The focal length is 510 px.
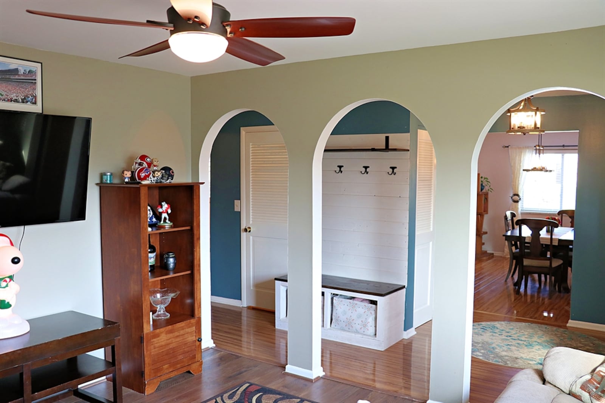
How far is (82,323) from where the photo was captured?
3.35m

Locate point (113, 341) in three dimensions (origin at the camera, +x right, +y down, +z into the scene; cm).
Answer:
(-123, 91, 332)

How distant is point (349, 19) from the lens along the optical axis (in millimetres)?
1831

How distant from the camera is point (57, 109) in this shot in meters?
3.57

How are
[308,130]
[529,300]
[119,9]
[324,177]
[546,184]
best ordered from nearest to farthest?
[119,9]
[308,130]
[324,177]
[529,300]
[546,184]

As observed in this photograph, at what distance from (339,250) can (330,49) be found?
2347 millimetres

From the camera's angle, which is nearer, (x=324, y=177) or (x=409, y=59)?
(x=409, y=59)

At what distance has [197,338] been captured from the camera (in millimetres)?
4031

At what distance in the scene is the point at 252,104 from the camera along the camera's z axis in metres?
4.12

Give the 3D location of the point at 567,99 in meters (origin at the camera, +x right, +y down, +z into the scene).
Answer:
(2.81, -1.08, 5.41)

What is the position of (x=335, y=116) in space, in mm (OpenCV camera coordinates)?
(246, -628, 3762)

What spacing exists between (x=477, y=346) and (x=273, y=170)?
275 cm

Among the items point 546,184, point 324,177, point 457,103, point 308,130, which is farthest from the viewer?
point 546,184

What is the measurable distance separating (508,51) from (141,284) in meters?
2.85

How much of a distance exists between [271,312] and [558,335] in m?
2.95

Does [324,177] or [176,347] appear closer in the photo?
[176,347]

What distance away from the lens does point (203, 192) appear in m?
4.54

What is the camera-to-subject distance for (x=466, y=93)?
3199mm

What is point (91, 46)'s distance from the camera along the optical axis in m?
3.39

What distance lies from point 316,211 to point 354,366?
53.2 inches

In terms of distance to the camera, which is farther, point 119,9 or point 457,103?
point 457,103

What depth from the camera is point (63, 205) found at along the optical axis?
3.54 m

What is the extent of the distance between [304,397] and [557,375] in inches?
65.3
